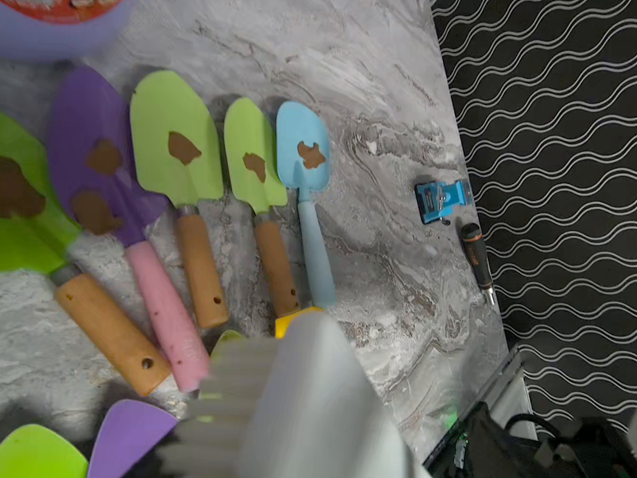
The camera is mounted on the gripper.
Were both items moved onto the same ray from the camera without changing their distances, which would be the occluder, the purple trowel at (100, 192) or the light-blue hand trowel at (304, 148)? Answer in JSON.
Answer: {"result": "the purple trowel"}
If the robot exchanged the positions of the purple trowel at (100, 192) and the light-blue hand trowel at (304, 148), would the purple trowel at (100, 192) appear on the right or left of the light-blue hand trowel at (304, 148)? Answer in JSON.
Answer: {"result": "right"}
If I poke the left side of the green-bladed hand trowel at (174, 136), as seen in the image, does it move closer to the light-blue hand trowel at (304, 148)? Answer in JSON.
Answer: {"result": "yes"}
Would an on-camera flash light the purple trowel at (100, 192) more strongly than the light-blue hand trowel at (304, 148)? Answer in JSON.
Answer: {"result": "yes"}
